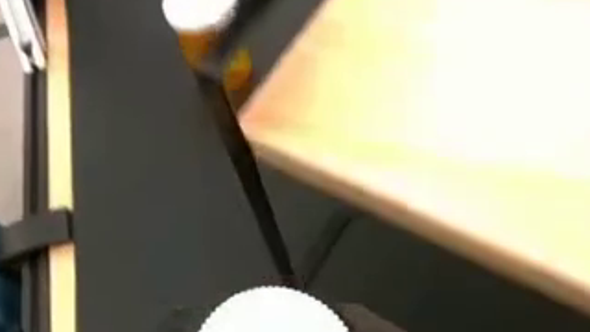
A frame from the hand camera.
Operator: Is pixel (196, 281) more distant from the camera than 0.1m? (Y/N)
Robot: Y
